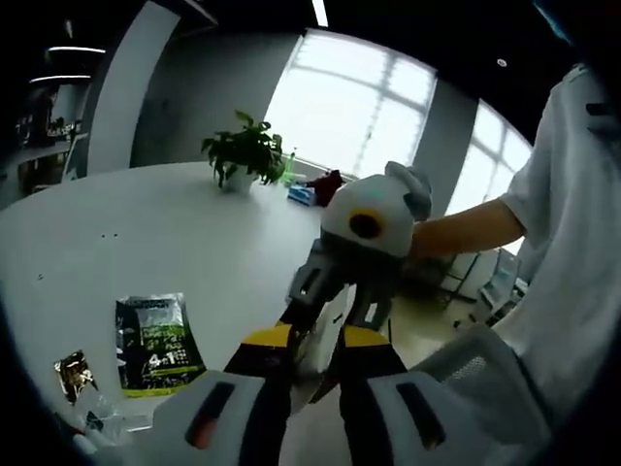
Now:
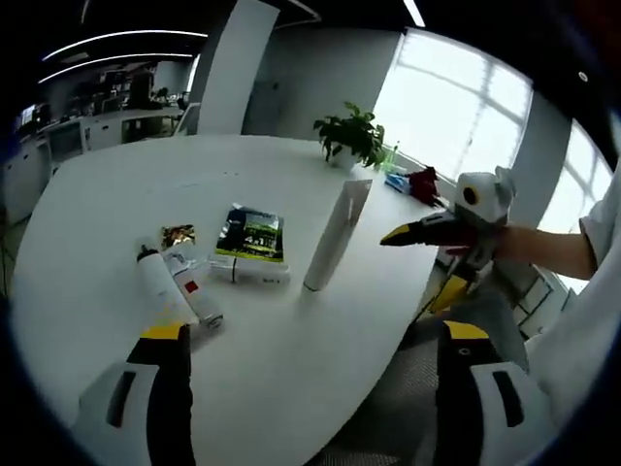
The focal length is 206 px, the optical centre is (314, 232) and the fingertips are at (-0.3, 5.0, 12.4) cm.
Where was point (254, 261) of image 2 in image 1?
[175, 397]
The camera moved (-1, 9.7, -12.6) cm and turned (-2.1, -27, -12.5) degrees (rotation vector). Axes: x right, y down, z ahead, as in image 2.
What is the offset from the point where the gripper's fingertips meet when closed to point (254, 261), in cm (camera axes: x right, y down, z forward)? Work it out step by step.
In image 1: (175, 397)
Lens distortion: too large to triangulate
Depth by eye ≈ 28.9 cm
Right of the camera ≈ -8.7 cm
Down from the camera ≈ 4.2 cm
From the fingertips = (right, down, depth) − fingertips = (-8.7, 4.2, 28.9) − (-0.3, 5.0, 12.4) = (-8.4, -0.8, 16.5) cm
Is that point where the fingertips would close? no
